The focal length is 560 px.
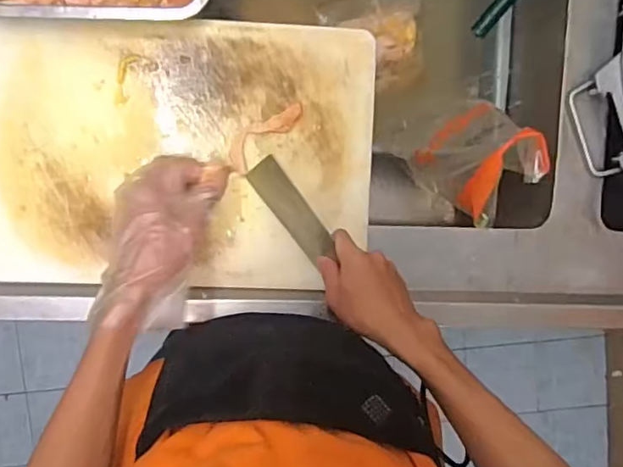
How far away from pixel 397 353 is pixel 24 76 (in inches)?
19.57

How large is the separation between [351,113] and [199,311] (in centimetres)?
28.8

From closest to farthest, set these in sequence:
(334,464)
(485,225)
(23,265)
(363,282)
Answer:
(334,464) → (363,282) → (23,265) → (485,225)

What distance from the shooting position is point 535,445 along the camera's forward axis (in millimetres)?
481

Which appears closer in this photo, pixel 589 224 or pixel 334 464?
pixel 334 464

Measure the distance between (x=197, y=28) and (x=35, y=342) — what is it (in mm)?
1090

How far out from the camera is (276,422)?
1.489ft

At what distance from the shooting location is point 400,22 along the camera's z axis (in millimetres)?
893

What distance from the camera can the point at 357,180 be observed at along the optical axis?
0.677 metres

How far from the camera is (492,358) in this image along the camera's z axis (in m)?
1.583

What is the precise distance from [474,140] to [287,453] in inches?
18.67

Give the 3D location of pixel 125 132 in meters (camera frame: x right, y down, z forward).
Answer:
(-0.211, -0.110, 0.638)

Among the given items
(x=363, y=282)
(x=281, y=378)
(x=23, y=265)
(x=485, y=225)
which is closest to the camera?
(x=281, y=378)

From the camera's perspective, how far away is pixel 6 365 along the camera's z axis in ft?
4.545

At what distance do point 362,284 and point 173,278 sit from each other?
19.1cm

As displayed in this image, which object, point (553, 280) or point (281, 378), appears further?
point (553, 280)

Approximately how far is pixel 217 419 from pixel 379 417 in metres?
0.140

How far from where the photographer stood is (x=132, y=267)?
0.478 metres

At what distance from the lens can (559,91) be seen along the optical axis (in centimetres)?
73.8

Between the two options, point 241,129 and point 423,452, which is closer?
point 423,452

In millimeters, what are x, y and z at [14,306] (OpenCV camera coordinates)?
(-347, 87, 628)

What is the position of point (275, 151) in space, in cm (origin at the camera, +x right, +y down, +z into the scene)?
(-4.4, -9.1, 66.3)

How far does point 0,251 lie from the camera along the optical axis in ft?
2.070
